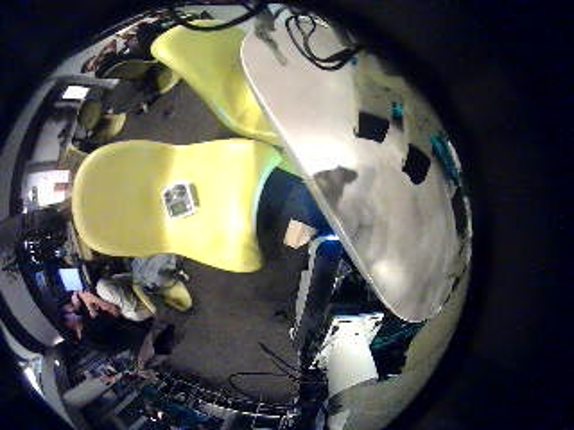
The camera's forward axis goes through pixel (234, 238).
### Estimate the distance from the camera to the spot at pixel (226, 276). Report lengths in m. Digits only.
1.105

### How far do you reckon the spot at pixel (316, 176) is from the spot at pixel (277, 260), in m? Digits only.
0.876

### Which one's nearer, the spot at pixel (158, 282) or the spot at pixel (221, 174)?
spot at pixel (221, 174)

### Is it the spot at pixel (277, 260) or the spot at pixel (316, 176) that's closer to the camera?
spot at pixel (316, 176)

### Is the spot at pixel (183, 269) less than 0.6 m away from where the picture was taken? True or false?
false

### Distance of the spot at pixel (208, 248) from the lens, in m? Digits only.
0.540

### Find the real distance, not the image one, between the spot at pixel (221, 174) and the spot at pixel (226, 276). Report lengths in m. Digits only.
0.847

